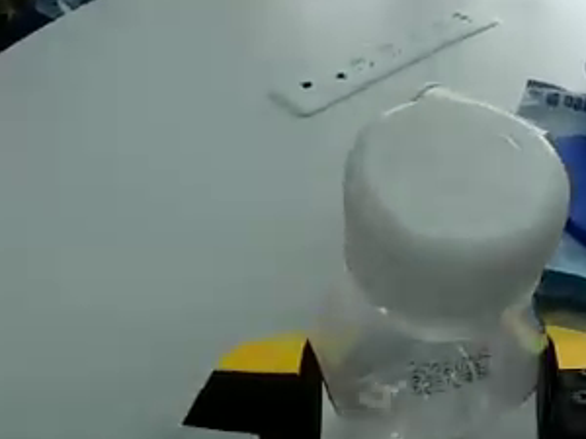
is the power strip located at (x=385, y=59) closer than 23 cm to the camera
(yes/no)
no

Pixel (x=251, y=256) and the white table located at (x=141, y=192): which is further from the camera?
white table located at (x=141, y=192)

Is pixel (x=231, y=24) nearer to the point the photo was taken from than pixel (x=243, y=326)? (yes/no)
no

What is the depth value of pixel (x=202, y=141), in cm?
34

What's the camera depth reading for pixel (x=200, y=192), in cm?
30

